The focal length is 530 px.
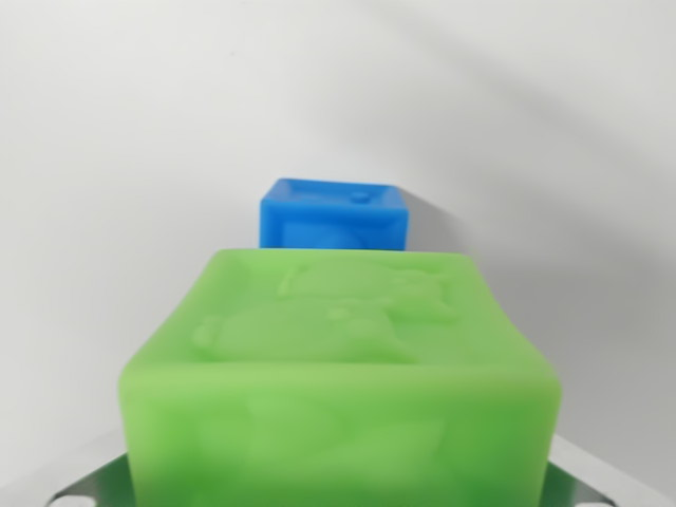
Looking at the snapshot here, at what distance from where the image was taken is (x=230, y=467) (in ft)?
0.240

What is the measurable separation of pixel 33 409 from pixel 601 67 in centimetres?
30.8

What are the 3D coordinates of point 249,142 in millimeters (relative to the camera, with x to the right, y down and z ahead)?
(-42, -50, 234)

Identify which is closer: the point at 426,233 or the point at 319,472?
the point at 319,472

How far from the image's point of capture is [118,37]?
22.2cm

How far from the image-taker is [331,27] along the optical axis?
222 mm

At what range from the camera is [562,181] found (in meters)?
0.239

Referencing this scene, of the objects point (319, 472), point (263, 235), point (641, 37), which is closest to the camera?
point (319, 472)

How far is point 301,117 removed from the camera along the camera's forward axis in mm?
231

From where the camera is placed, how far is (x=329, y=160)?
236 mm

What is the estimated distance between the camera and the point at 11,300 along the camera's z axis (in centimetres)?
25.3

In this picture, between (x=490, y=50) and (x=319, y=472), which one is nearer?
(x=319, y=472)

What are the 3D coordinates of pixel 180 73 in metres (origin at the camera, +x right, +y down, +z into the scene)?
(-0.070, -0.077, 0.227)

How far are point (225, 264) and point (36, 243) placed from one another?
0.622ft

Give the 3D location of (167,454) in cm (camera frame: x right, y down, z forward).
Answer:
(-2.4, 2.7, 7.2)

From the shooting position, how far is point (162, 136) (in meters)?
0.234

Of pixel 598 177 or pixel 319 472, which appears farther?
pixel 598 177

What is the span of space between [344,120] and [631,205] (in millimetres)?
134

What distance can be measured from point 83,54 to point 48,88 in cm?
2.2

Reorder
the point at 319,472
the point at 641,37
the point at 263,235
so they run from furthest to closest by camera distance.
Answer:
the point at 641,37, the point at 263,235, the point at 319,472

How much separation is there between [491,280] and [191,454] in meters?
0.200

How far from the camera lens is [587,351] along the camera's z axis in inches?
10.27

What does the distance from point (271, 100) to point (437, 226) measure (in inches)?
3.62
